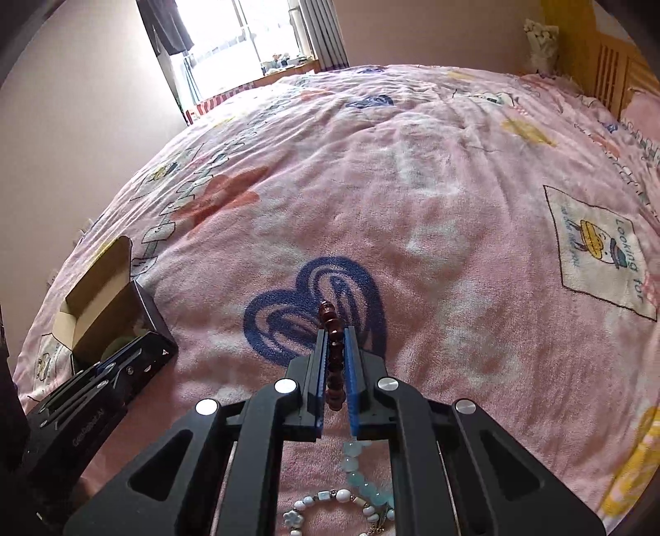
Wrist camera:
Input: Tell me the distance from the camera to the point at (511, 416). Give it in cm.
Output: The camera is 12.4cm from the point at (511, 416).
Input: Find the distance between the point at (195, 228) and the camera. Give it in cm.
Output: 31.7cm, roughly.
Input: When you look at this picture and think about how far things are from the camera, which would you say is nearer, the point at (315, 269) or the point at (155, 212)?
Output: Looks like the point at (315, 269).
